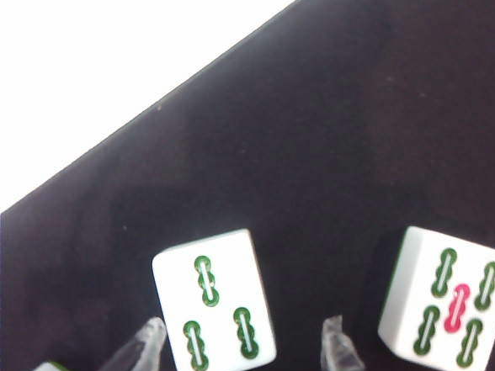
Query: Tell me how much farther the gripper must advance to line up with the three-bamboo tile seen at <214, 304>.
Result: Approx. 0.026 m.
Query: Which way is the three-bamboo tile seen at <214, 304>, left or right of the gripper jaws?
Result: Left.
